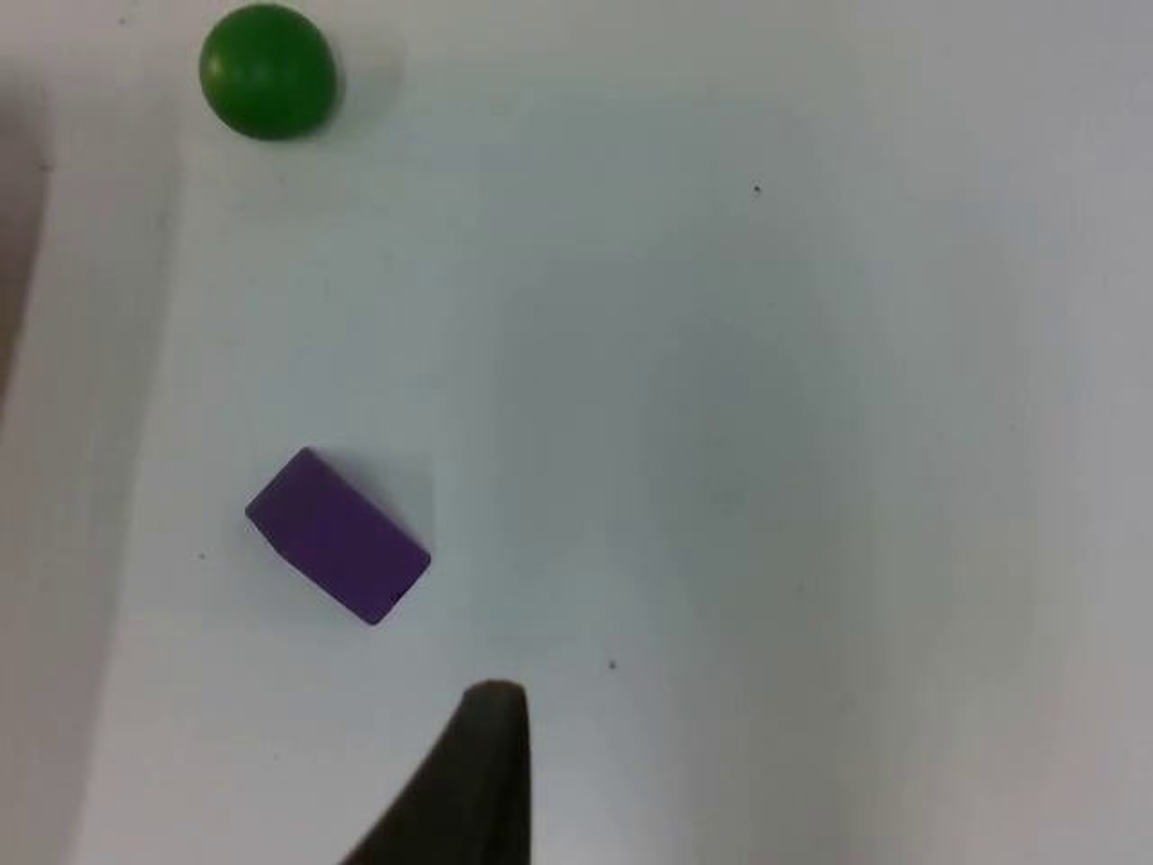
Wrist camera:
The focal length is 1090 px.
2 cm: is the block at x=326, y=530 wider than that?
Yes
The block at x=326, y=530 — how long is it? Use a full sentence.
The estimate for the length of the block at x=326, y=530 is 6.0 cm.
